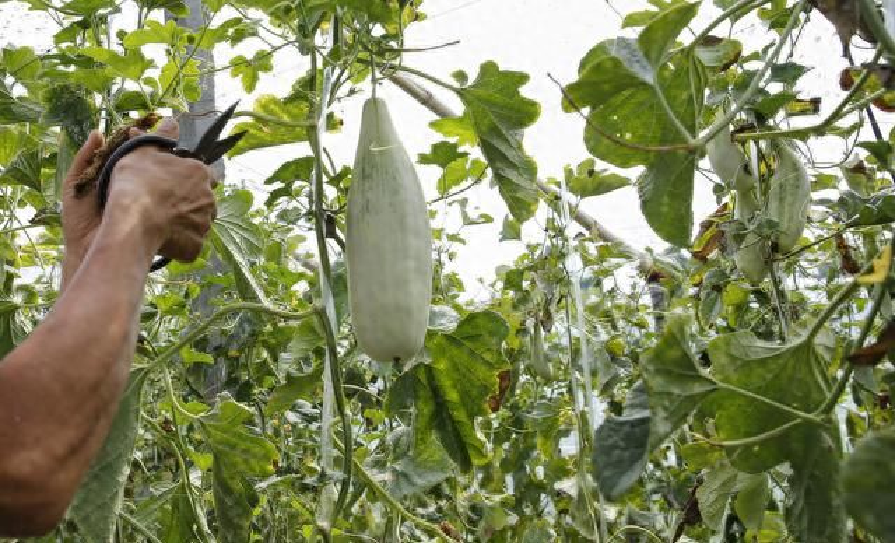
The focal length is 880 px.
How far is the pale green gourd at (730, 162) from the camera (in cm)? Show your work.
Edges: (716, 133), (750, 188)
True size: about 8.5 cm
Size in the image = sqrt((750 - 716)^2 + (188 - 133)^2) = 65 px
Depth = focal length * true size / size in the image = 880 * 8.5 / 65 = 115.1 cm
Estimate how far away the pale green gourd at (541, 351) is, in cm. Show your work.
Edges: (533, 319), (545, 380)
True size: about 12.4 cm
Size in the image = sqrt((545 - 533)^2 + (380 - 319)^2) = 62 px
Depth = focal length * true size / size in the image = 880 * 12.4 / 62 = 176.0 cm
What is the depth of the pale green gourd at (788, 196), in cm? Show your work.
Edges: (795, 151), (781, 253)
True size: about 13.2 cm
Size in the image = sqrt((795 - 781)^2 + (253 - 151)^2) = 103 px
Depth = focal length * true size / size in the image = 880 * 13.2 / 103 = 112.8 cm
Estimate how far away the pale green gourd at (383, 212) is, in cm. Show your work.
Edges: (380, 97), (380, 362)
True size: about 28.7 cm
Size in the image = 362 - 97 = 265 px
Depth = focal length * true size / size in the image = 880 * 28.7 / 265 = 95.3 cm
